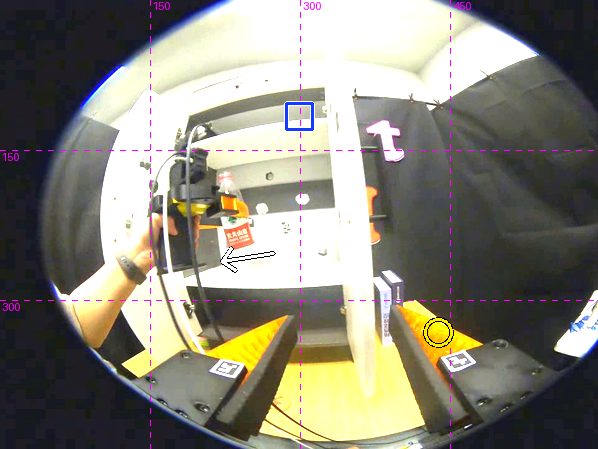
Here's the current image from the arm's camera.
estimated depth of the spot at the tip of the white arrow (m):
0.844
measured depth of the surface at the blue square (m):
0.669
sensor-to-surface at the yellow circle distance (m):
0.078
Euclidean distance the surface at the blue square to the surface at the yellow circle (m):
0.809
